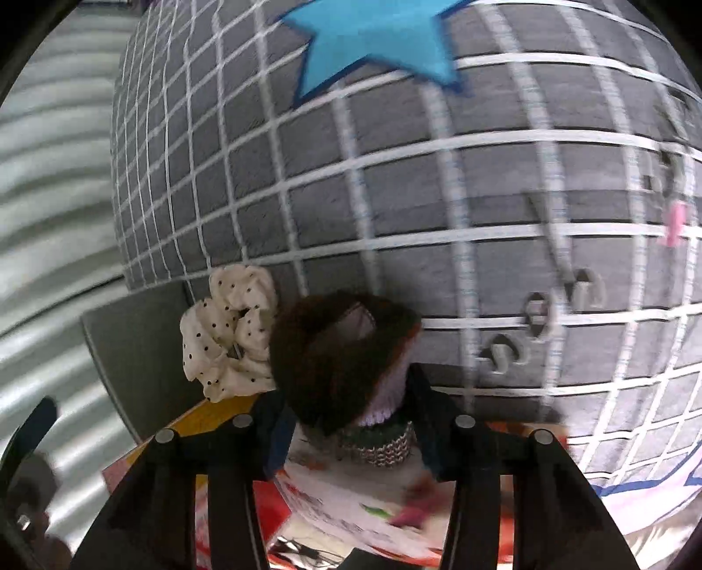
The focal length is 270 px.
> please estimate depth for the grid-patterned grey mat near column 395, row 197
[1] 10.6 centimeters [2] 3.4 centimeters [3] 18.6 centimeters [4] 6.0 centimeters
1
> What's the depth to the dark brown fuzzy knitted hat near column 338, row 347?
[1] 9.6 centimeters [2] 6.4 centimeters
1
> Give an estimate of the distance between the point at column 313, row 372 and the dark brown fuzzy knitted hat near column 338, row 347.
1.3 centimeters
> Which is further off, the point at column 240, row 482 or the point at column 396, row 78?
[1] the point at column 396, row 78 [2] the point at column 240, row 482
1
